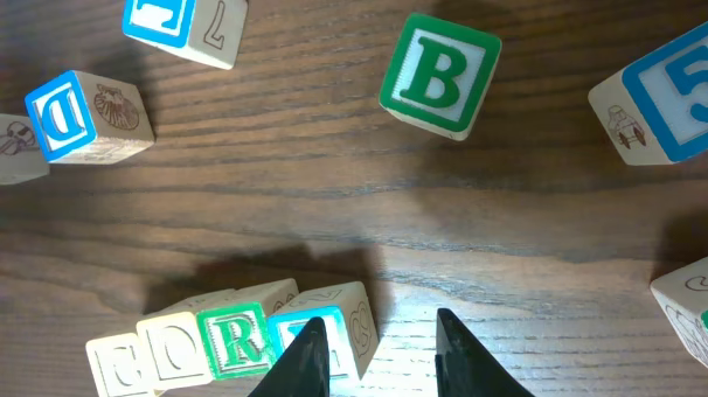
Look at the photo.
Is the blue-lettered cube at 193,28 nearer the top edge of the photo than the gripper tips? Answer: Yes.
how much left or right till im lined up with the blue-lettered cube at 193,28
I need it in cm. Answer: It comes to 6.5 cm left.
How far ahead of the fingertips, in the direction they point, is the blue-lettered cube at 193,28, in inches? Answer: 3.1 in along the approach axis.
